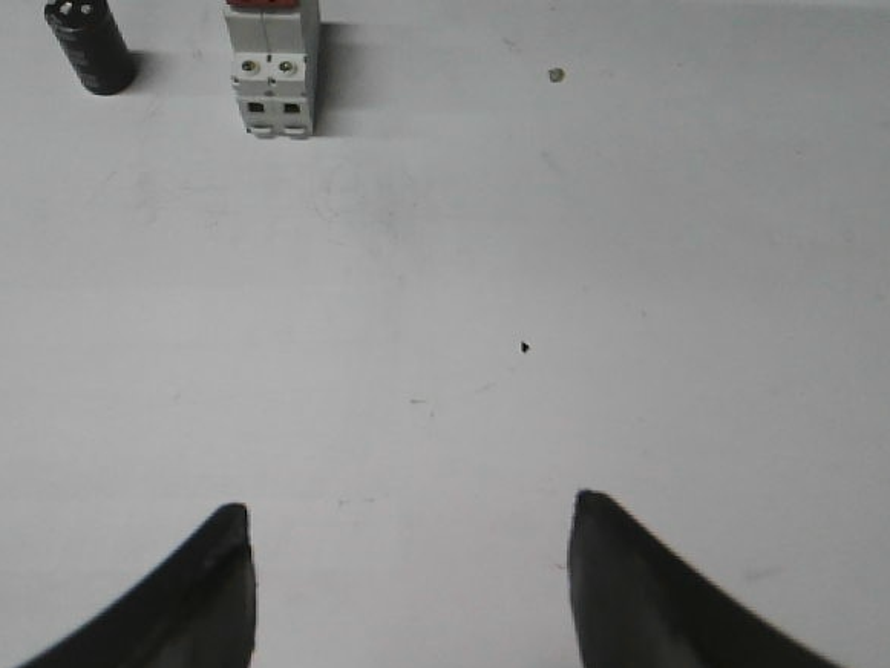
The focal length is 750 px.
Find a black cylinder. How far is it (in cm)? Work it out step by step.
Location: (85, 26)
Opposite edges: (66, 53), (118, 30)
Apparent size = √((118 − 66)² + (53 − 30)²) = 57 px
Real size ≈ 2.8 cm
Distance from the camera = focal length × real size ÷ apparent size = 750 × 2.8 ÷ 57 = 36.8 cm
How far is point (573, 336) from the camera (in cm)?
35.6
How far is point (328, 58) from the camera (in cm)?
41.9
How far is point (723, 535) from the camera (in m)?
0.320
